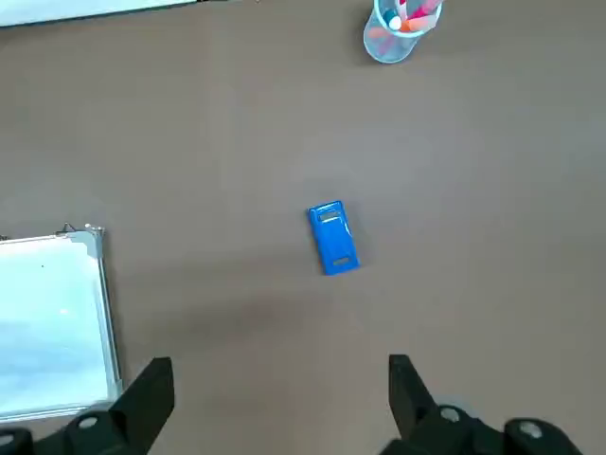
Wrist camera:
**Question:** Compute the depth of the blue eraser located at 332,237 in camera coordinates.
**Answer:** about 55.9 centimeters

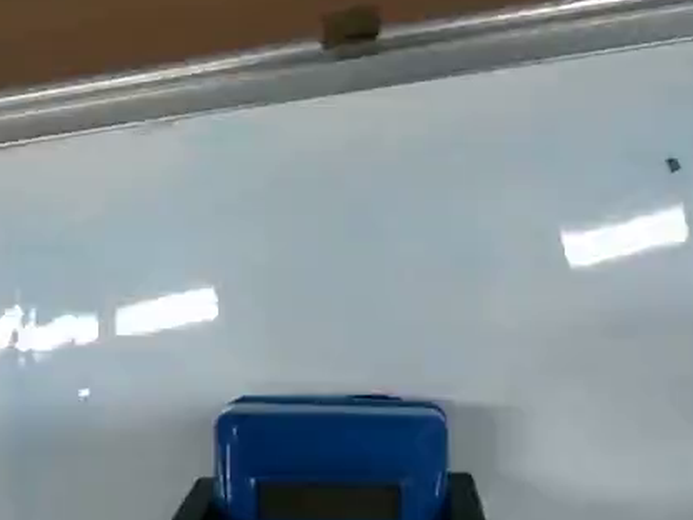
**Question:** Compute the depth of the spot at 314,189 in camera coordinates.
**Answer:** about 18.1 centimeters

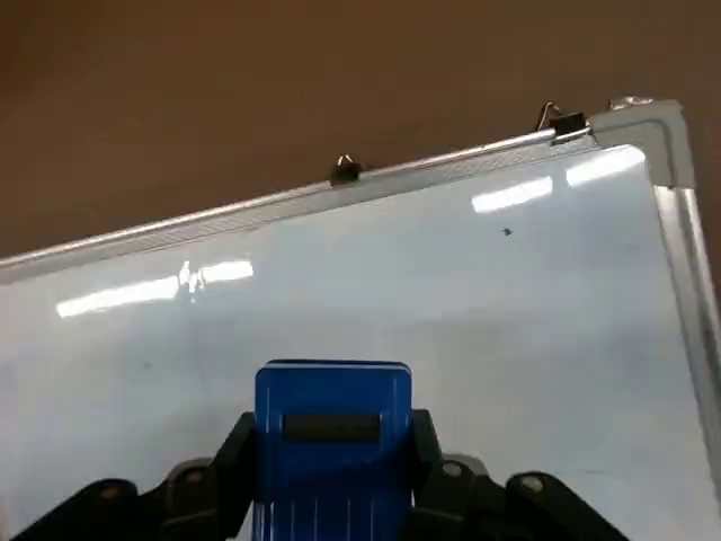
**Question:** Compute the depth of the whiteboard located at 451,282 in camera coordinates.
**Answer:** about 23.8 centimeters

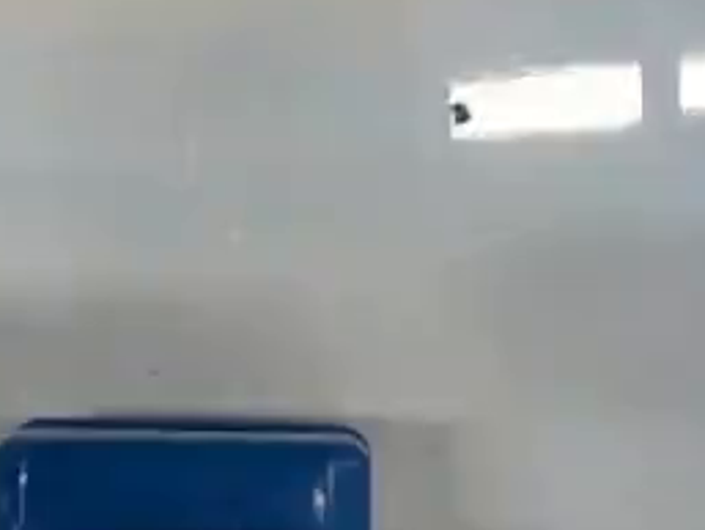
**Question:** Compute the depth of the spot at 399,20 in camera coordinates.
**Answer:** about 17.4 centimeters

